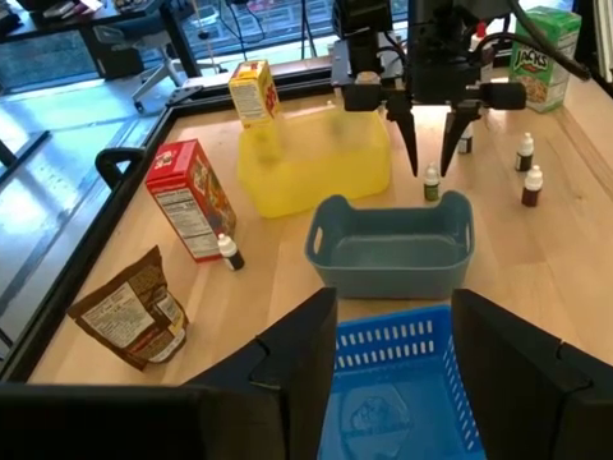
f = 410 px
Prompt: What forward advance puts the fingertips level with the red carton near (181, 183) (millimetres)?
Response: 303 millimetres forward.

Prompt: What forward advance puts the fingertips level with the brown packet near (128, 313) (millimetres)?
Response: 210 millimetres forward.

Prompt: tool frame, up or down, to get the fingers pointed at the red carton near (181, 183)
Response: In the tool frame, the vertical direction toward the red carton near (181, 183) is down.

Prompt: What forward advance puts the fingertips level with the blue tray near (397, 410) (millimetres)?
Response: 164 millimetres forward.

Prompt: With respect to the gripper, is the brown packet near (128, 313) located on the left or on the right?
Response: Hmm, left.

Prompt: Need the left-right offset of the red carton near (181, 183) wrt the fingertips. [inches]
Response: Just about 7.2 inches to the left.

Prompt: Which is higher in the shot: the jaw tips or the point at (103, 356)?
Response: In the shot, the jaw tips appear higher than the point at (103, 356).

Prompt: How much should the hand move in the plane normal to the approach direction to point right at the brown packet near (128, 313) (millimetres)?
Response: You'd move 205 millimetres to the left and 129 millimetres down.

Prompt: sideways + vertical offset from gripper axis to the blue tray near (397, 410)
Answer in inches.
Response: In gripper coordinates, pointing the fingers straight at the blue tray near (397, 410) calls for a shift of 0.9 inches to the right and 7.4 inches down.

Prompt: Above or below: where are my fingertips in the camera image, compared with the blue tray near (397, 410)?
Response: In the camera image, the fingertips are above the blue tray near (397, 410).

